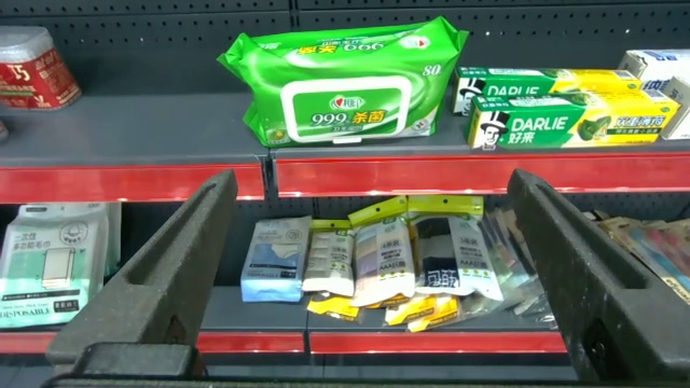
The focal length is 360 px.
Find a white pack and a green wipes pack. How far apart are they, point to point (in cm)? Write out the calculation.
White pack: pixel (329, 278), depth ≈ 68.1 cm
Green wipes pack: pixel (348, 85), depth ≈ 29.4 cm
Gap across the image ≈ 25.7 cm
Depth gap = 68.1 − 29.4 = 38.7 cm
Straight-line distance = √(gap across the image² + depth gap²) = √(25.7² + 38.7²) = 46.5 cm
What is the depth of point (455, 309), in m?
0.621
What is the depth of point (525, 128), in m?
0.334
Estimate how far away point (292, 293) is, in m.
0.684
